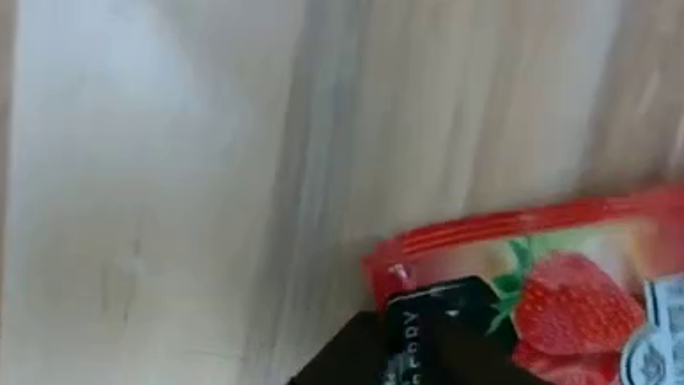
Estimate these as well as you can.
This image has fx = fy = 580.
Q: How far is the point at column 635, row 336 from me, looking through this camera? Round it. Say it as you would aloud.
A: nine centimetres
Q: How far apart, point to point, are the red sachet at column 585, row 348 and the point at column 93, row 306? Round it. Say it as you would aloud.
A: eight centimetres
Q: The red sachet at column 585, row 348 — depth? Round it. Say it as you would aloud.
A: nine centimetres
Q: What's the depth to the point at column 248, row 330? Round it. Say it as you would aloud.
A: ten centimetres
Q: At what distance from the camera does the point at column 158, row 48 appear? Round it. Say it as you would aloud.
A: eight centimetres
Q: Taking 19 centimetres as the threshold, is the point at column 93, row 306 beyond it from the camera? True or false?
A: false
